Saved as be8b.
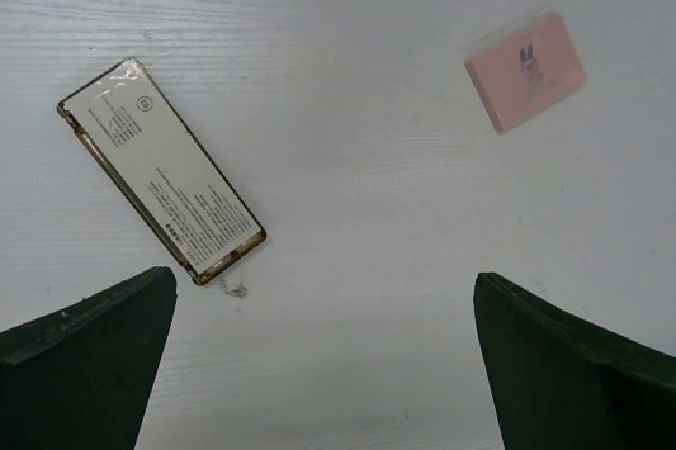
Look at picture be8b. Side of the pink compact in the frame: right.
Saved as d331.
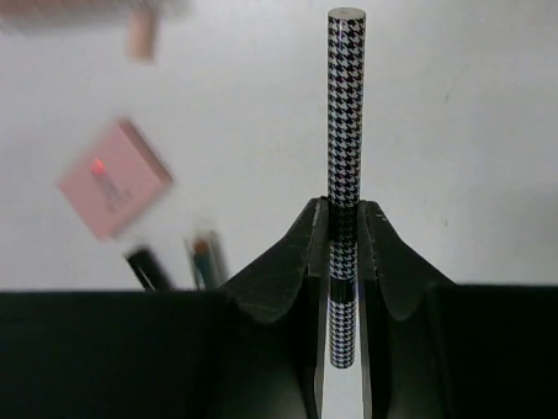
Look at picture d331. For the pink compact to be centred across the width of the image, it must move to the right.
